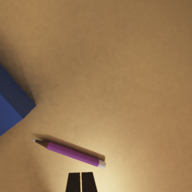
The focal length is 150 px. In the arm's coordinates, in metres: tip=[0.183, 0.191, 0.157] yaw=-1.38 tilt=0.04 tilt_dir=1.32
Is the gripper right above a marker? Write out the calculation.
Marker: at (72, 154)
Going straight down, the gripper lands at: (81, 124)
Gap right in the picture ≈ -0.016 m
Gap up in the picture ≈ -0.046 m
Picture right, in the arm's axes = (cos(yaw), sin(yaw)) = (cos(-1.38), sin(-1.38)) = (0.190, -0.982)
Picture up, in the arm's axes = (-sin(yaw), cos(yaw)) = (0.982, 0.190)
Move = gap right * picture right + gap up * picture up = -0.016 * (0.190, -0.982) + (-0.046) * (0.982, 0.190) = (-0.048, 0.007) m
Goal = tip + move = (0.183, 0.191) + (-0.048, 0.007) = (0.135, 0.198) m
Length of the move = sqrt((-0.048)^2 + 0.007^2) = 0.049 m
Lined up (within 0.02 m)? 0.049 >= 0.02, so no
